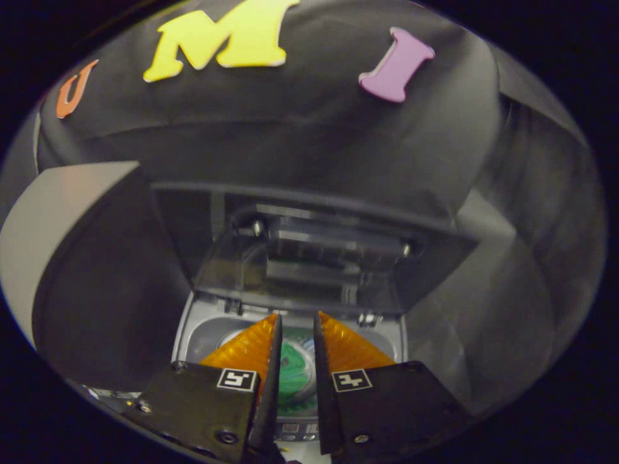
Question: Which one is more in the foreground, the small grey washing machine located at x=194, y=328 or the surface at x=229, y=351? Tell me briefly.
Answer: Going with the surface at x=229, y=351.

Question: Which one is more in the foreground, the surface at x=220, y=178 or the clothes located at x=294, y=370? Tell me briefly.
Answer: Going with the clothes located at x=294, y=370.

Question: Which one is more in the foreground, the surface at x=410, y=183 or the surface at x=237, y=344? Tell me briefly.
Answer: Going with the surface at x=237, y=344.

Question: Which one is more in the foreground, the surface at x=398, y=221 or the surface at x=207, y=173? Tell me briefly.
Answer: Going with the surface at x=398, y=221.

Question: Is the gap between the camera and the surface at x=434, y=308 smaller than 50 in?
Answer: Yes.

